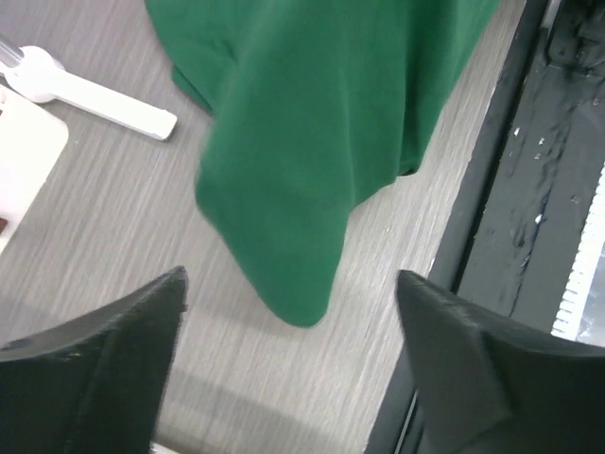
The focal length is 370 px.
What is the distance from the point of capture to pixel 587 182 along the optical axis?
0.399 m

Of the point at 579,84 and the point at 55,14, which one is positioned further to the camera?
the point at 55,14

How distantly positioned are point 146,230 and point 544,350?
16.60 inches

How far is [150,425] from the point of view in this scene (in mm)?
112

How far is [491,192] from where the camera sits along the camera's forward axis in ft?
1.337

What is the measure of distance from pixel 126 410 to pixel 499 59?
1.610 ft

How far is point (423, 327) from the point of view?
0.118 meters

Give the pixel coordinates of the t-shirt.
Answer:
(321, 142)

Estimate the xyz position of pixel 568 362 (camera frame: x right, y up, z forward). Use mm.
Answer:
(41, -20, 56)

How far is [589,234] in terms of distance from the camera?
0.393 meters

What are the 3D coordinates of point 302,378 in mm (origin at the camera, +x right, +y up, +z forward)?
(-1, -160, 395)

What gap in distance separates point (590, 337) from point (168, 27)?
559mm

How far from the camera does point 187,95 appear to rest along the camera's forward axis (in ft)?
1.440

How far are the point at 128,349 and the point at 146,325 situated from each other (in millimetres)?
13

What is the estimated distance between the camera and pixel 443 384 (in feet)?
0.337

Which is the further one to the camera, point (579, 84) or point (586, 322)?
point (579, 84)

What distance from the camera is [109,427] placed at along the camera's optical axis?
8.6 centimetres

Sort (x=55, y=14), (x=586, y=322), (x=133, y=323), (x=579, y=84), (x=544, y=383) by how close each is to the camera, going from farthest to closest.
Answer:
1. (x=55, y=14)
2. (x=579, y=84)
3. (x=586, y=322)
4. (x=133, y=323)
5. (x=544, y=383)
